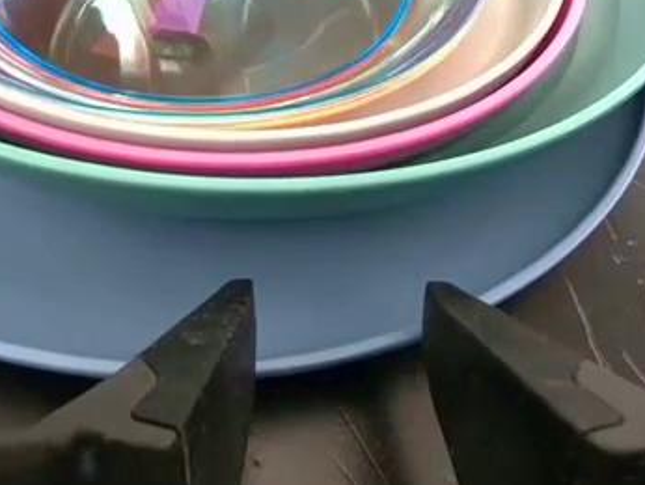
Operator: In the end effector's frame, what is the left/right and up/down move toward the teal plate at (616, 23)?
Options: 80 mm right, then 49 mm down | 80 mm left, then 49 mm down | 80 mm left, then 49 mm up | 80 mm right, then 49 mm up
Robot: 80 mm right, then 49 mm up
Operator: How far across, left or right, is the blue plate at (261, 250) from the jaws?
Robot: 15 mm left
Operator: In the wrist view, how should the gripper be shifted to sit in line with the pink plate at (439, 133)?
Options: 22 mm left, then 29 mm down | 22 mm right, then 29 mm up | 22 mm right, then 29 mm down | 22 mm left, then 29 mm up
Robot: 22 mm right, then 29 mm up
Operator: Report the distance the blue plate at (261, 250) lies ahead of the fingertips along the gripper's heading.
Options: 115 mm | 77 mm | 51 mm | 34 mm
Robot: 34 mm
